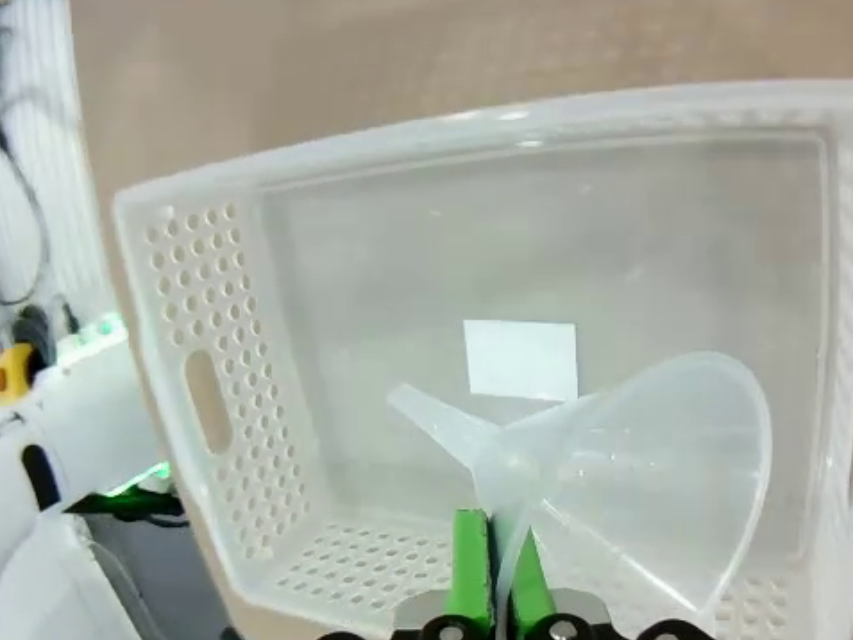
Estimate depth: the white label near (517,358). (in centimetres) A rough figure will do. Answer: 28 cm
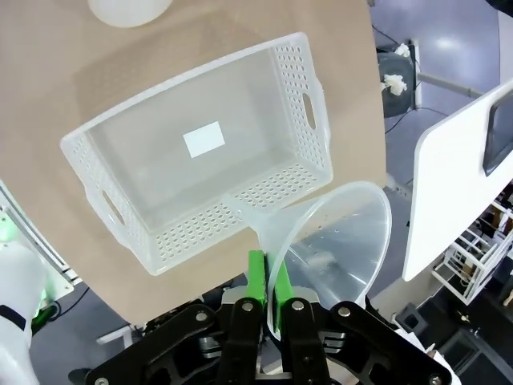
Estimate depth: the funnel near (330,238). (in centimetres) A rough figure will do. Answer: 18 cm
